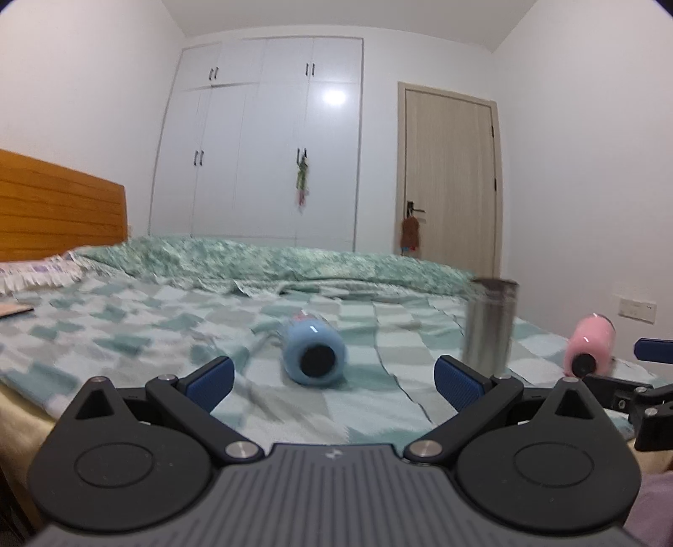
In this picture, how far from the camera is the bed seen at (126, 319)? Use a full sentence.
The camera is separated from the bed seen at (126, 319) by 0.58 m.
What is the distance between the camera and the door seen at (450, 180)? Use a full sentence.
In camera coordinates, the door seen at (450, 180) has a depth of 2.32 m.
Which lies at a shorter distance from the camera: the blue cup seen at (315, 352) or the white wardrobe seen at (261, 138)? Use a full sentence.
Of the blue cup seen at (315, 352) and the white wardrobe seen at (261, 138), the one in front from the camera's view is the blue cup.
Give the depth of the rumpled green quilt seen at (273, 261) relative to the camera. Use a full sentence.
Relative to the camera, the rumpled green quilt seen at (273, 261) sits at a depth of 1.22 m.
